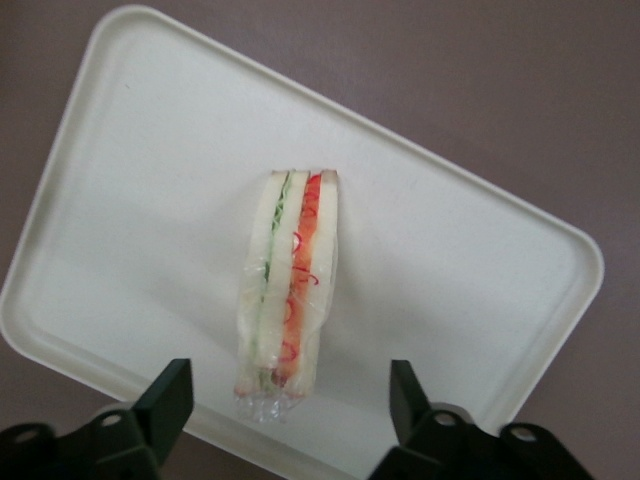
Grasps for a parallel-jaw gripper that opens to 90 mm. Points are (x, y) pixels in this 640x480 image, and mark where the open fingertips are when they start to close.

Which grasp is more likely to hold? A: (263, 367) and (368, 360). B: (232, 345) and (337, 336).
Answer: B

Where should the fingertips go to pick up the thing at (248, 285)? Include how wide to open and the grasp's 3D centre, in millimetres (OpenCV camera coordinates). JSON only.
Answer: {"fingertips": [[204, 301], [361, 307]], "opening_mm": 86, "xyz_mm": [-22, 32, 211]}

